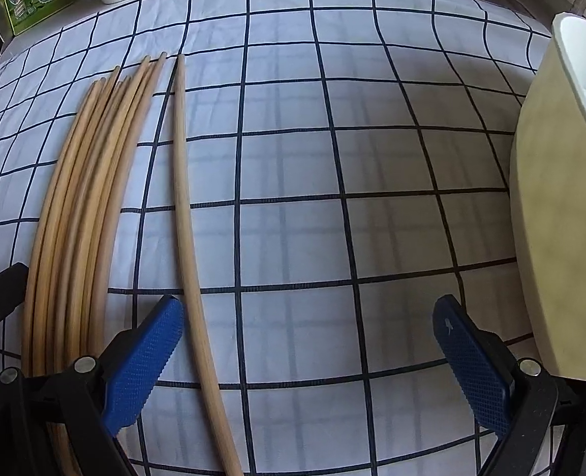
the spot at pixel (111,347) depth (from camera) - 77mm.
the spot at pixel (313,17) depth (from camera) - 185mm.
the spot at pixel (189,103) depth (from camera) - 161mm.
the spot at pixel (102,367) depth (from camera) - 68mm.
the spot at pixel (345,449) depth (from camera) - 101mm.
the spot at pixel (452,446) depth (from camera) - 98mm.
